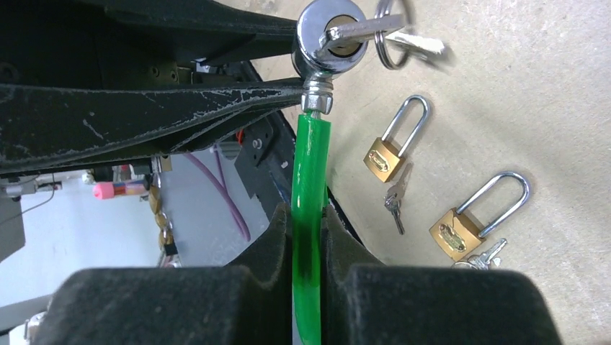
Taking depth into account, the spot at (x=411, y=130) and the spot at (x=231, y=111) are 0.17 meters apart.
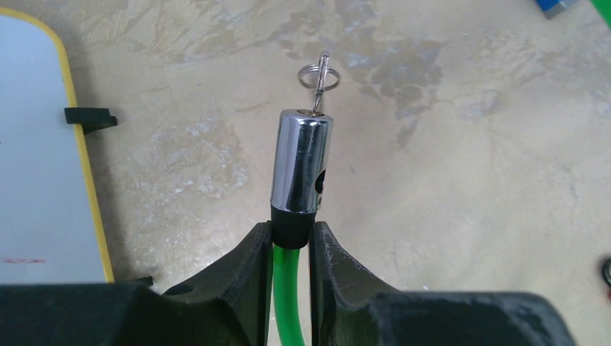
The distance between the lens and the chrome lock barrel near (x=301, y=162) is 0.12 meters.
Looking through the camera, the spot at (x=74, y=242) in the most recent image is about 0.24 meters away.
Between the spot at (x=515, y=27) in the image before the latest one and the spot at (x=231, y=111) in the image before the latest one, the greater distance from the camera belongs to the spot at (x=515, y=27) in the image before the latest one.
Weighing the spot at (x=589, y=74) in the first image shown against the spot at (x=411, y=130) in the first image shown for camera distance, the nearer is the spot at (x=589, y=74) in the first image shown.
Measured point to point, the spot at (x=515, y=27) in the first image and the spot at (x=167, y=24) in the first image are 0.19 meters apart.
